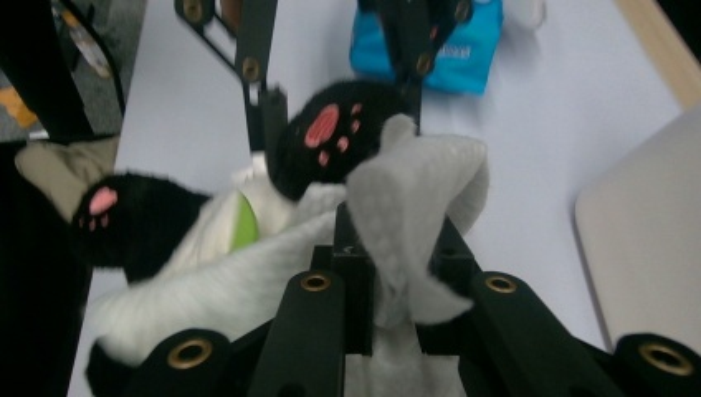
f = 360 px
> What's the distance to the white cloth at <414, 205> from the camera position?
79 mm.
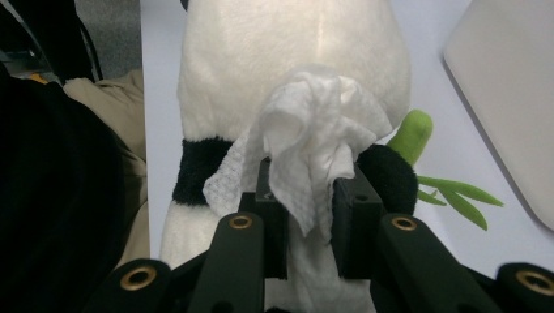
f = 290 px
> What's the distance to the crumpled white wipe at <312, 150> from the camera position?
86 mm.
